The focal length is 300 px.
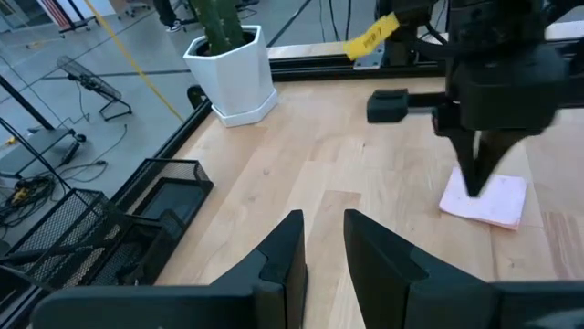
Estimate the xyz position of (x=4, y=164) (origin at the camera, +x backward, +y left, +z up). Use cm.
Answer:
(-230.4, 228.4, 2.0)

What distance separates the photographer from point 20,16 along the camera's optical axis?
4.833m

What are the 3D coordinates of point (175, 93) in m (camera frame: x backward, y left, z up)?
(-2.771, 1.117, 0.695)

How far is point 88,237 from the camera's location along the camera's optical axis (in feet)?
1.153

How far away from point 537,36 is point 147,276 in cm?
42.3

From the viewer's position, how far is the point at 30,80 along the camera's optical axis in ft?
12.354

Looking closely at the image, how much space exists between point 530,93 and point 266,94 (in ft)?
1.430

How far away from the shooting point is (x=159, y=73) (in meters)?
3.247

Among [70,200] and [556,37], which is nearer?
[70,200]

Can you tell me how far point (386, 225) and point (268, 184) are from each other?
0.574ft

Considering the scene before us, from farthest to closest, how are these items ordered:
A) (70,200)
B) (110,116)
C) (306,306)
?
(110,116) > (70,200) > (306,306)

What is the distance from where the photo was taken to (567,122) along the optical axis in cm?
38.2

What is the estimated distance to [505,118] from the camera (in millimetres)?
179

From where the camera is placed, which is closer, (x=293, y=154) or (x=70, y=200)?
(x=70, y=200)

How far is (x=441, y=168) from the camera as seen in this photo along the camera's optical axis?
0.376 meters

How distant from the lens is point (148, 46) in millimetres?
4033

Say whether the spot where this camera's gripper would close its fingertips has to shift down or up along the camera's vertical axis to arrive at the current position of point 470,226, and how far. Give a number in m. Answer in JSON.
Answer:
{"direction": "down", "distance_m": 0.044}

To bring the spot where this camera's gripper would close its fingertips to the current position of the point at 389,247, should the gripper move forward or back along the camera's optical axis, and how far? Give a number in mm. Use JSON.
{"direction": "back", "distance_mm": 36}

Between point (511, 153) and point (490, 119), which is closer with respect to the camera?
point (490, 119)

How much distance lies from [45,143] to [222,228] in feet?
9.325

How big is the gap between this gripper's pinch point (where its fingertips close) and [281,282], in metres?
0.053

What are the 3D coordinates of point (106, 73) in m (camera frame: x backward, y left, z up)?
(-3.658, 2.351, 1.173)

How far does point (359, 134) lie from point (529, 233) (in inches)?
9.63

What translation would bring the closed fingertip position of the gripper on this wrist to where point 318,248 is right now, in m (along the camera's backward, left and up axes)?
(-0.229, -0.017, -0.073)

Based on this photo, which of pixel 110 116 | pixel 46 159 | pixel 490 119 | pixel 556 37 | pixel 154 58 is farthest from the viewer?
pixel 154 58

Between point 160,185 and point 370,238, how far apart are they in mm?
462

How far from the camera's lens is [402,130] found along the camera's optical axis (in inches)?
17.51
